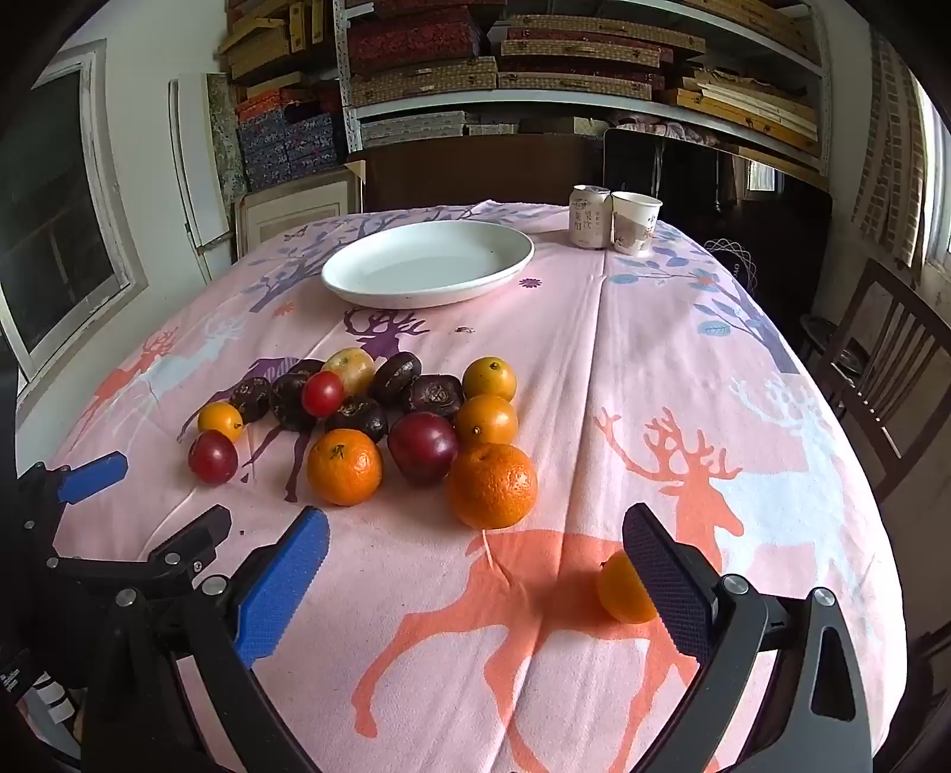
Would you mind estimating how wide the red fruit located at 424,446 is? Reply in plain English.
To grasp the red fruit located at 424,446, the gripper must open about 37 mm.
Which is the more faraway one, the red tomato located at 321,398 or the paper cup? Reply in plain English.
Between the red tomato located at 321,398 and the paper cup, the object deeper in the scene is the paper cup.
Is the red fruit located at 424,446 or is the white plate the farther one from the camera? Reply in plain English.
Measured from the camera, the farther of the red fruit located at 424,446 and the white plate is the white plate.
